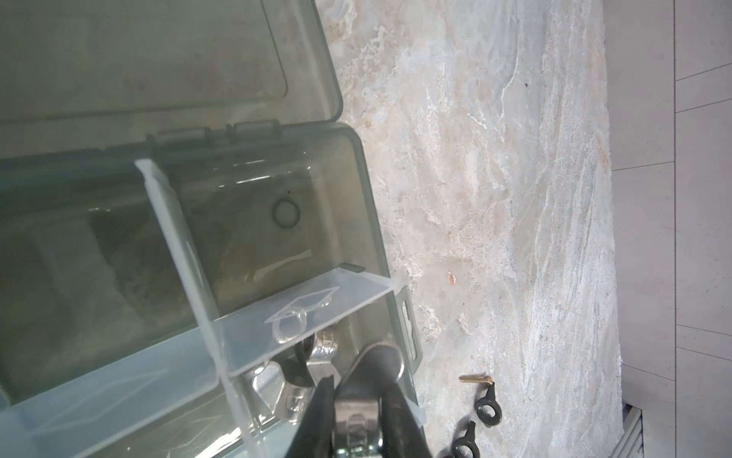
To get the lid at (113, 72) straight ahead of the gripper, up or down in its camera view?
Go up.
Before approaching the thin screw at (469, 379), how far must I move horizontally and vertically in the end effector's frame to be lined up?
It's 10.5 cm right and 11.5 cm down.
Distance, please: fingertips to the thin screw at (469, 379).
It measures 18.1 cm.
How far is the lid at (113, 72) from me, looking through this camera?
I'd say 10.6 cm.
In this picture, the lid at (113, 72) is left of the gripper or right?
The lid at (113, 72)? left.
